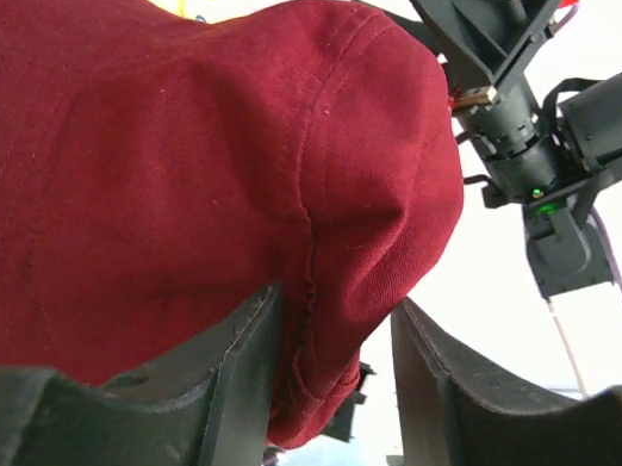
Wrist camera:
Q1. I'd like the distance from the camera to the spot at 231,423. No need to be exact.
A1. About 3 inches

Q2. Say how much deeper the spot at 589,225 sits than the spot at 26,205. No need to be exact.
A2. About 8 inches

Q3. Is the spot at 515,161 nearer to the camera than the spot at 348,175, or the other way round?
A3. The spot at 348,175

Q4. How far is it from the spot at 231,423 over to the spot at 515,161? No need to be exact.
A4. About 13 inches

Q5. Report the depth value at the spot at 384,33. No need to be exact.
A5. About 5 inches

